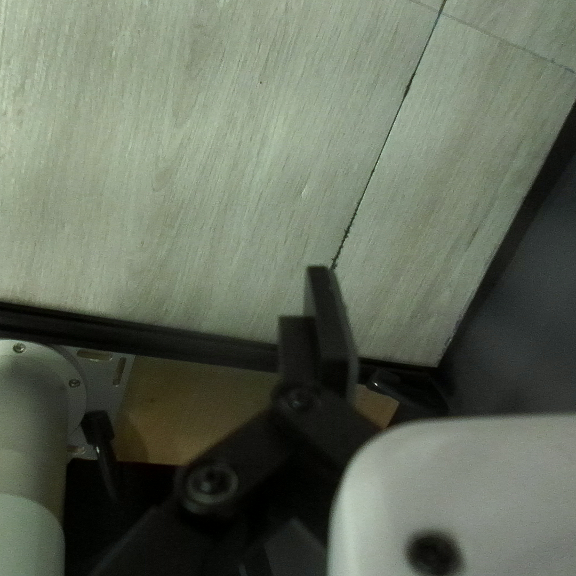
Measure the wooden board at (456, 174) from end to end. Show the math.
Physical size ≈ 29.4 cm
Edges: (377, 357), (513, 46)
Size in the image = √((513 - 377)² + (357 - 46)²) = 339 px
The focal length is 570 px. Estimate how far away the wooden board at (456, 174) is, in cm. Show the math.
Depth = focal length × physical size / size in the image = 570 × 29.4 / 339 = 49.4 cm
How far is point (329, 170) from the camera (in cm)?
45.8
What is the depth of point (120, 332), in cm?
46.7
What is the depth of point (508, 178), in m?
0.507
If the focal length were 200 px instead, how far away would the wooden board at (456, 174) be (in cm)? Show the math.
Depth = focal length × physical size / size in the image = 200 × 29.4 / 339 = 17.3 cm
